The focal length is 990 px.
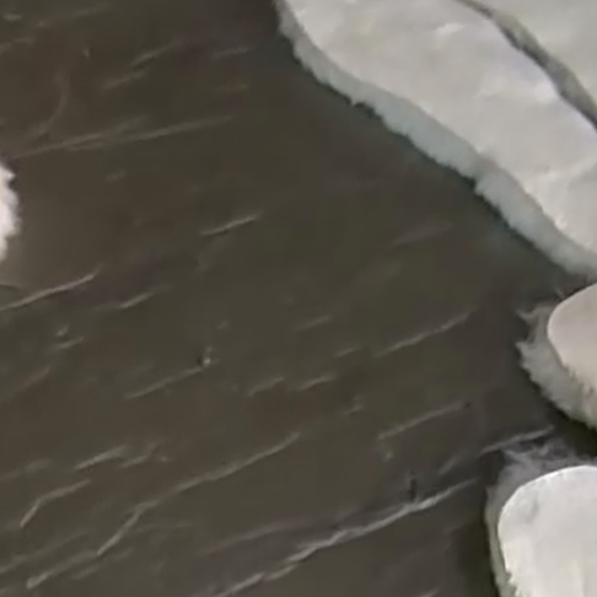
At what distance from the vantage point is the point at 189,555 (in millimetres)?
360

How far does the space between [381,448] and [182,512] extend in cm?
7.9

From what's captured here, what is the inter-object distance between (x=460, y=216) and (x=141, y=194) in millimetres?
149

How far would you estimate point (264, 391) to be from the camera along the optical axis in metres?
0.40

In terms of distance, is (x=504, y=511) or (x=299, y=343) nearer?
(x=504, y=511)

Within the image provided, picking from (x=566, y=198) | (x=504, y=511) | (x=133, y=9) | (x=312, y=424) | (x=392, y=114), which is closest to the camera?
(x=504, y=511)

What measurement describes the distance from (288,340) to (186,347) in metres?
0.04

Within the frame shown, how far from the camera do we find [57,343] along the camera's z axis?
0.41 meters

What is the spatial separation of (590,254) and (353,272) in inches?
4.09

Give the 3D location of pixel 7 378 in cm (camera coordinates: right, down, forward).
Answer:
(-11.7, 3.2, 40.4)

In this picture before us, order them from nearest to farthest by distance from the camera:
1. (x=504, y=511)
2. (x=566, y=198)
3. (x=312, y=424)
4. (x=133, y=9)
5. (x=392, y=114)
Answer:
(x=504, y=511), (x=312, y=424), (x=566, y=198), (x=392, y=114), (x=133, y=9)

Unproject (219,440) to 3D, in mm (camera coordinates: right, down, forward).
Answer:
(-31, 55, 387)

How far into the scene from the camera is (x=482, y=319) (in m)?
0.42

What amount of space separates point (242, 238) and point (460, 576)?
7.04 inches

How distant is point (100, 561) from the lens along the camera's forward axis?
358mm

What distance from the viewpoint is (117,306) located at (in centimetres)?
42.6

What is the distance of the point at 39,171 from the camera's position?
0.47 metres

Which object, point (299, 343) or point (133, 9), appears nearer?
point (299, 343)

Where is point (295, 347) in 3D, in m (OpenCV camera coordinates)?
(-0.001, 0.020, 0.412)

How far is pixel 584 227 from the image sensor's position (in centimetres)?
43.3

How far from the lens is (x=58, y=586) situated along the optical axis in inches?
13.89

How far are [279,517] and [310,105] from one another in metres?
0.23

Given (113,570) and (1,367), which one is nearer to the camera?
(113,570)
